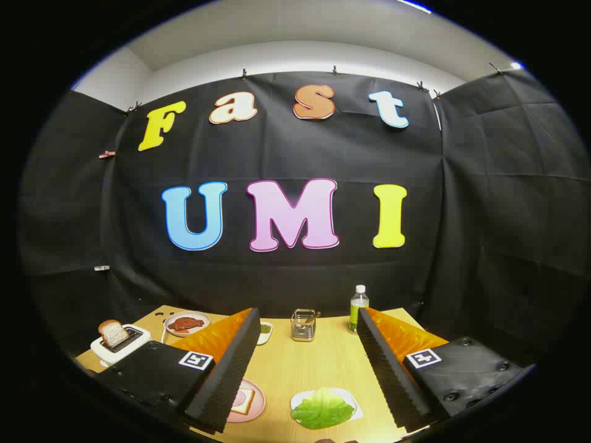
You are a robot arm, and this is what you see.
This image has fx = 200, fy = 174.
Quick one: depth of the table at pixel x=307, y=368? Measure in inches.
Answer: approx. 16.1 inches
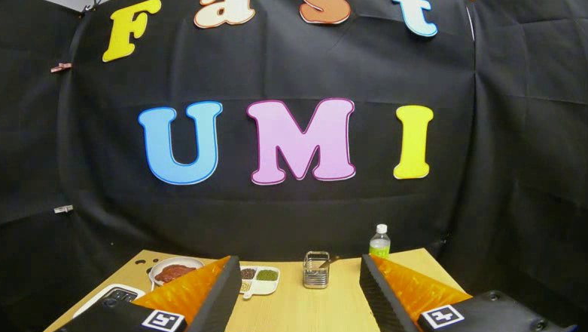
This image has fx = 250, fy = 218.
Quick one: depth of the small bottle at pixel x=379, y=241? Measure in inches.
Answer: approx. 25.0 inches
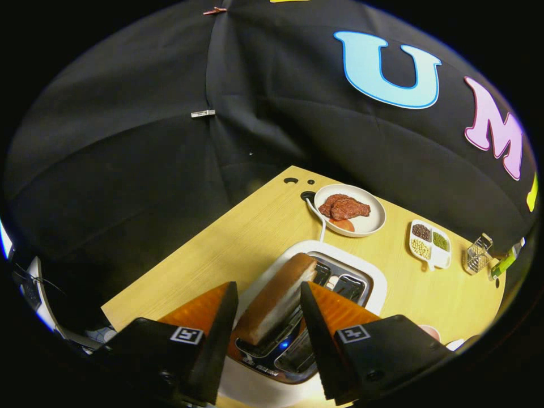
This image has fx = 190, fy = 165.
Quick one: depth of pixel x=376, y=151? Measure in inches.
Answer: approx. 19.7 inches
